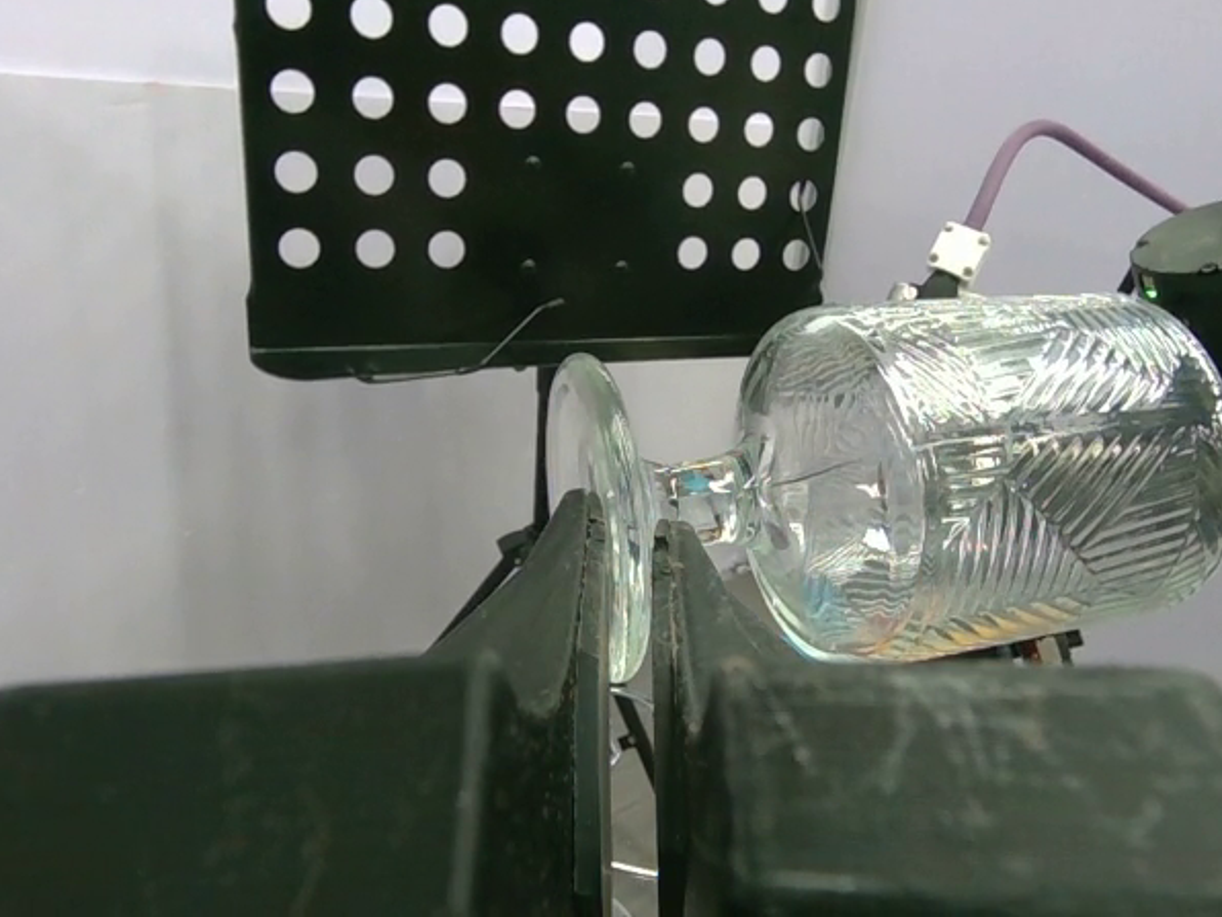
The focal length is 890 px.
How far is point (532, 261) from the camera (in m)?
0.57
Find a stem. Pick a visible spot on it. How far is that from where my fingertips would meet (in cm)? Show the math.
Where the fingertips would meet: pixel (641, 536), depth ≈ 14.9 cm
Stem: pixel (706, 491), depth ≈ 15.0 cm
Forward = object depth - fingertip depth = 15.0 - 14.9 = 0.1 cm
Right of the fingertips ≈ 1.1 cm
Down from the fingertips ≈ -0.7 cm
Straight-line distance = sqrt(forward^2 + right^2 + down^2) = sqrt(0.1^2 + 1.1^2 + (-0.7)^2) = 1.3 cm
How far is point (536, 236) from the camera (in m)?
0.57
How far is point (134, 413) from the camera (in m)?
0.67
